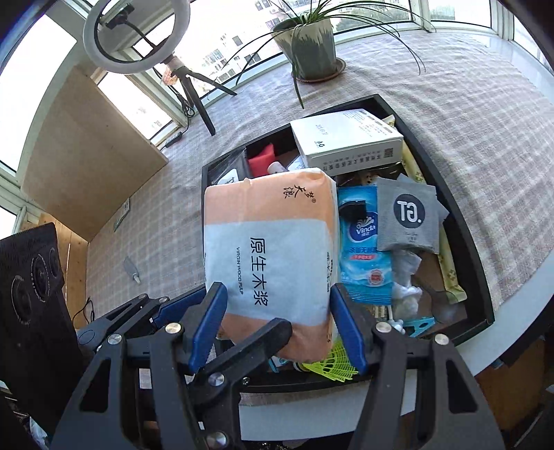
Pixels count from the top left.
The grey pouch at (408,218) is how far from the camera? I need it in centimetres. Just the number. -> 16.4
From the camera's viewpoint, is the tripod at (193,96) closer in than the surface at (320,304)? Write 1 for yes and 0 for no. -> 0
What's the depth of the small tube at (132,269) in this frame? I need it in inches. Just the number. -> 14.7
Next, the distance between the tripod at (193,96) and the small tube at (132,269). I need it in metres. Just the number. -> 0.385
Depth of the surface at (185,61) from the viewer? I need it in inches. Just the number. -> 14.2
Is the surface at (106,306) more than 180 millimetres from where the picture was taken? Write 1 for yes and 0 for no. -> 1
